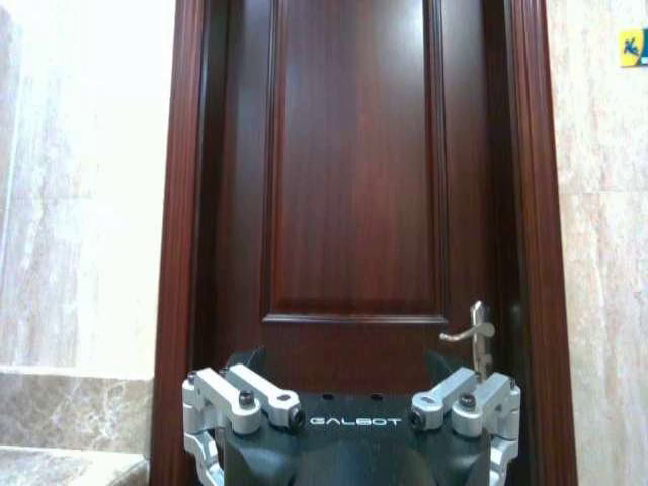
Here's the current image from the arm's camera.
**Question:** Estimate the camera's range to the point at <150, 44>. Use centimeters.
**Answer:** 80.1 centimeters.

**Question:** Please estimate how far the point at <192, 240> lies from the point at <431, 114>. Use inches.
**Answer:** 24.4 inches.

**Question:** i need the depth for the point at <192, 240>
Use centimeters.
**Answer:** 73.2 centimeters.

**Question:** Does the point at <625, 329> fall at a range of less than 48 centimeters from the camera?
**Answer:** No.

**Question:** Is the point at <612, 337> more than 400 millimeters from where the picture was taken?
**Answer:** Yes.

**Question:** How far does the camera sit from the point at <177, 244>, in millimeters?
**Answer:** 727 millimeters.

